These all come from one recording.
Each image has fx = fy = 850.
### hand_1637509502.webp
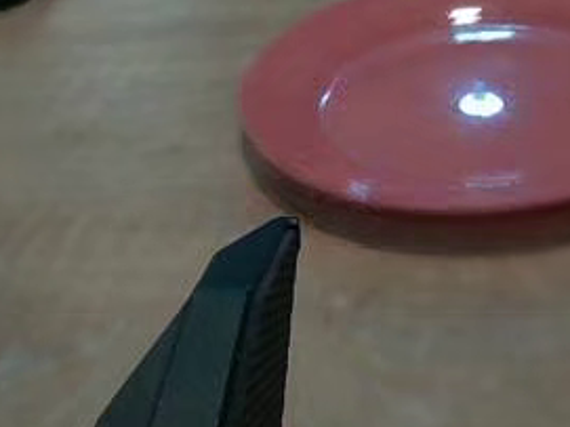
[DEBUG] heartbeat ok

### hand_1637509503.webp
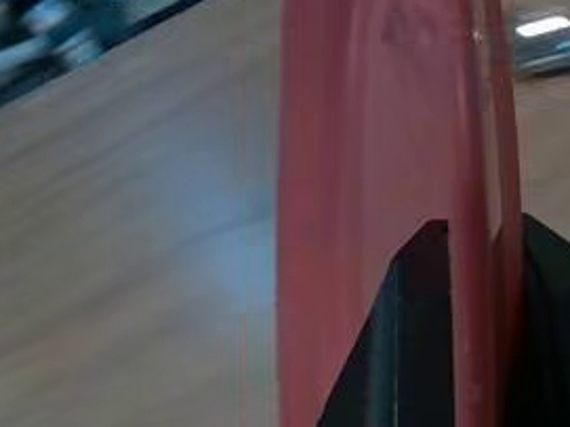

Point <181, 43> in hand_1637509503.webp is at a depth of 29 inches.
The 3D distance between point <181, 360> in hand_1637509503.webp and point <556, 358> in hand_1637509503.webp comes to 10 inches.
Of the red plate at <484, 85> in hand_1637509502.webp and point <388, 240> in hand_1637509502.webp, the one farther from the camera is the red plate at <484, 85> in hand_1637509502.webp.
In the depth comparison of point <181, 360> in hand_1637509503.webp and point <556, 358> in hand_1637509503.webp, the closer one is point <556, 358> in hand_1637509503.webp.
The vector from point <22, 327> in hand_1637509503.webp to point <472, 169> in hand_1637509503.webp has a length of 14 inches.
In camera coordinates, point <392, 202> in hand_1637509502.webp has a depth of 12 inches.
